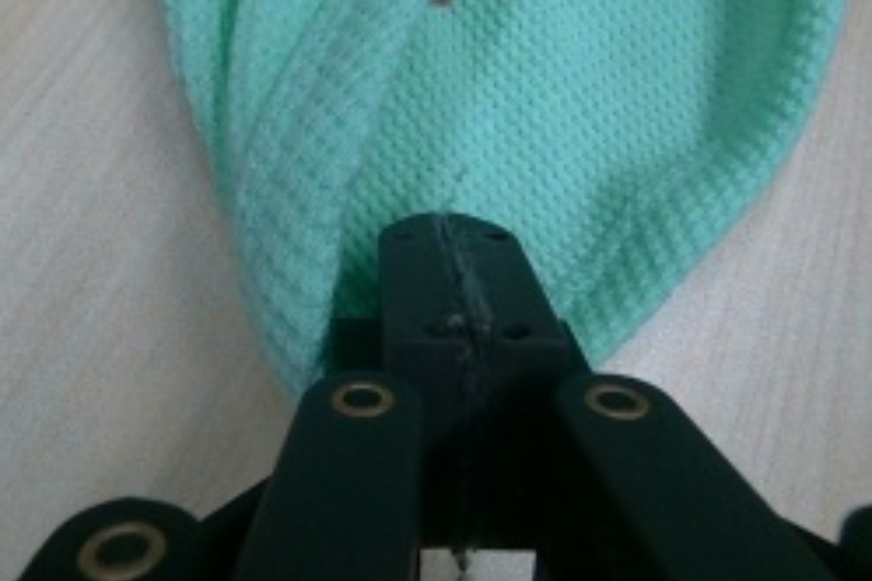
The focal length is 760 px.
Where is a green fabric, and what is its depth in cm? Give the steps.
Pixel: (506, 1)
Edges: (190, 101), (810, 101)
Size in the image = 810 − 190 = 620 px
Real size ≈ 10.1 cm
Distance from the camera = focal length × real size / size in the image = 760 × 10.1 / 620 = 12.4 cm
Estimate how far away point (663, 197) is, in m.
0.12
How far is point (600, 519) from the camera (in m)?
0.06
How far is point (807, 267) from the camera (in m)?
0.13
